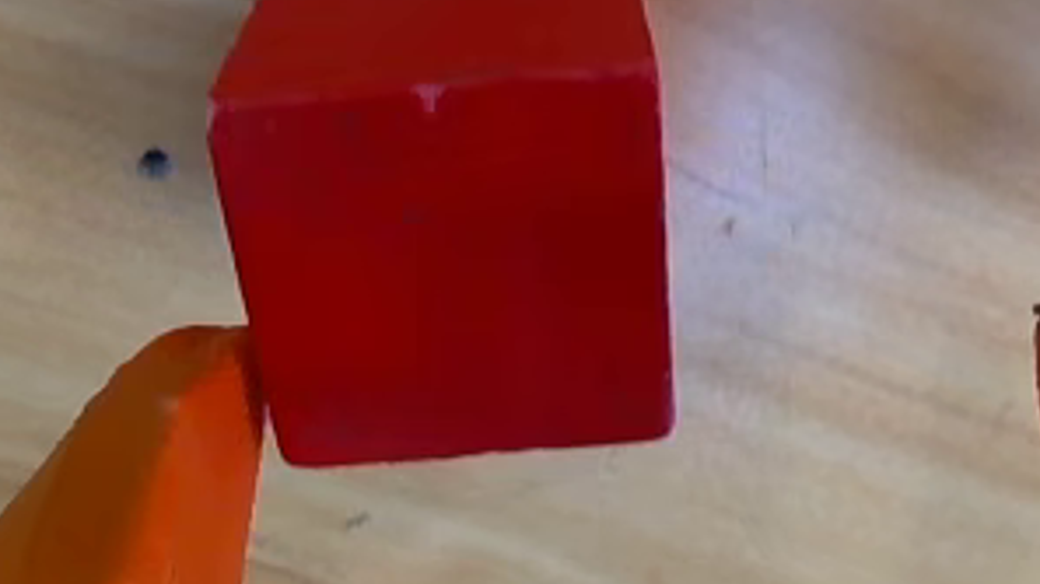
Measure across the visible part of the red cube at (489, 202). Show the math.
Actual size ≈ 3.9 cm
Edges: (228, 224), (661, 188)
Apparent size = √((661 - 228)² + (224 - 188)²) = 434 px
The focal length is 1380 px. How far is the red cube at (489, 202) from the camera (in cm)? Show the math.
Distance from the camera = focal length × actual size / apparent size = 1380 × 3.9 / 434 = 12.4 cm
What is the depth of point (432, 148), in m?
0.121
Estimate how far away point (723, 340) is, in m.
0.180
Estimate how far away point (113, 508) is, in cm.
10.5
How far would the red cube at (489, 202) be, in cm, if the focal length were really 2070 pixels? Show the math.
Distance from the camera = focal length × actual size / apparent size = 2070 × 3.9 / 434 = 18.6 cm
